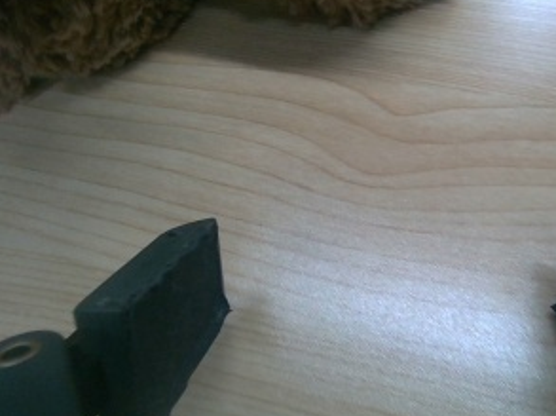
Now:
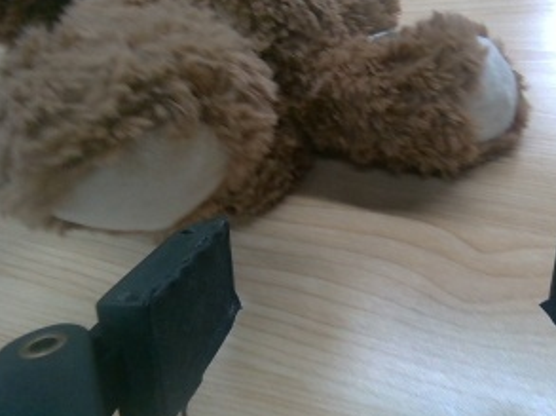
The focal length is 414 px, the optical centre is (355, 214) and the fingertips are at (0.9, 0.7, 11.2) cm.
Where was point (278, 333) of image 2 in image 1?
[118, 218]
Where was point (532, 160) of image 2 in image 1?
[471, 6]
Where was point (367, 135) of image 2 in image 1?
out of view
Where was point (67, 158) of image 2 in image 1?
out of view
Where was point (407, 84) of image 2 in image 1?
out of view
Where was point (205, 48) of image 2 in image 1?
out of view
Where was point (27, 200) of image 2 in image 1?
out of view
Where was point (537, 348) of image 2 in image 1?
[453, 228]
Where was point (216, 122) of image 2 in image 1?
out of view
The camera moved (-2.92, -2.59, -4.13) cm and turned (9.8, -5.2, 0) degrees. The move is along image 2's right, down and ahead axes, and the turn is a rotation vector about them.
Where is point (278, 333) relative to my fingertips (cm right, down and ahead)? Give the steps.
Same point in image 1: (118, 218)
Lens distortion: small
With the camera's turn undone = (118, 218) rotated by (-9.8, 5.2, 0) degrees = (162, 288)
Shift in x = 162 - 278 = -116 px
Pixels from centre = 162 - 355 = -193 px
Depth = (focal length * move right - pixels from centre * move ahead) / shift = (414 * (-2.92) - (-193) * (-4.13)) / (-116) = (-1208.88 - 797.09) / (-116) = -2005.97 / (-116) = 17.3 cm
Right of the camera = (x - centre x) * depth / focal length = (278 - 355) * 17.3 / 414 = -3.2 cm
Down from the camera = (y - centre y) * depth / focal length = (333 - 214) * 17.3 / 414 = 5.0 cm
Offset = (right, down, depth) - fingertips = (-3.2, 5.0, 17.3) - (0.9, 0.7, 11.2) = (-4.1, 4.3, 6.1) cm
Between the fingers? no
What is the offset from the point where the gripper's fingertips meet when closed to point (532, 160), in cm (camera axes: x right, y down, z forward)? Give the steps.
Same point in image 1: (471, 6)
Lens distortion: small
With the camera's turn undone = (471, 6) rotated by (-9.8, 5.2, 0) degrees = (503, 84)
Shift in y = 84 - 160 = -76 px
Pixels from centre = 84 - 214 = -130 px
Depth = (focal length * move down - pixels from centre * move ahead) / shift = (414 * (-2.59) - (-130) * (-4.13)) / (-76) = (-1072.26 - 536.9) / (-76) = -1609.16 / (-76) = 21.2 cm
Right of the camera = (x - centre x) * depth / focal length = (532 - 355) * 21.2 / 414 = 9.1 cm
Down from the camera = (y - centre y) * depth / focal length = (160 - 214) * 21.2 / 414 = -2.8 cm
Offset = (right, down, depth) - fingertips = (9.1, -2.8, 21.2) - (0.9, 0.7, 11.2) = (8.2, -3.5, 10.0) cm
Between the fingers? no
